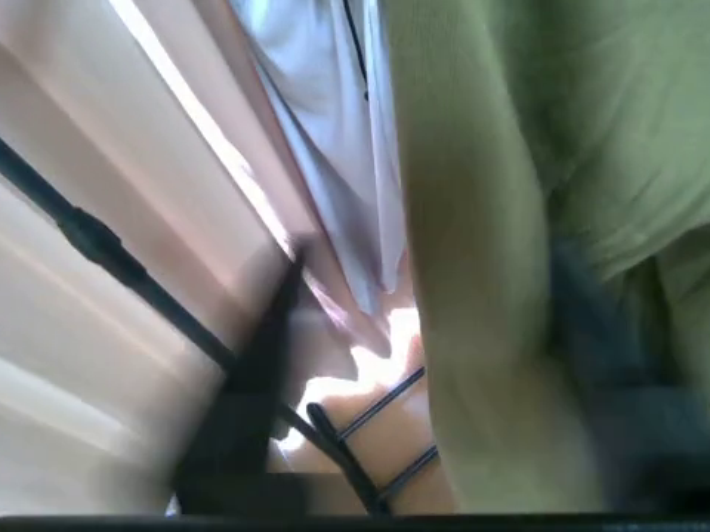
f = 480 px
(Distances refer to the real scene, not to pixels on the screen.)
Prompt: what is distance between the spot at pixel (401, 451) and the spot at pixel (135, 281)
Response: 83.6 cm

Prompt: What's the camera depth reading for the spot at pixel (71, 213)?
Response: 43.2 cm

Prompt: The spot at pixel (71, 213) to the spot at pixel (323, 410), how far?
Response: 83.6 cm

Prompt: Depth to the spot at pixel (401, 451), please.
Response: 113.7 cm

